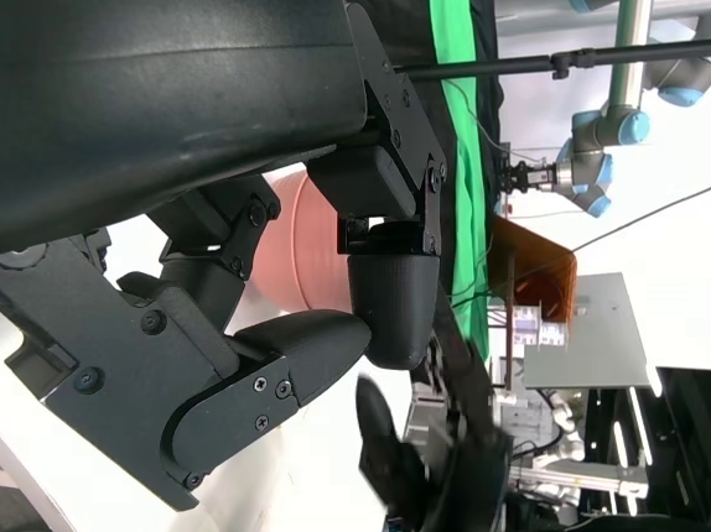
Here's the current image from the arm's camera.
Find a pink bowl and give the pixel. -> x=314, y=251
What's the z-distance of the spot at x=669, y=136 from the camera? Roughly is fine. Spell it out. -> one hundred seventy centimetres
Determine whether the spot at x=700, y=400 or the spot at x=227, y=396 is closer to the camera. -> the spot at x=227, y=396
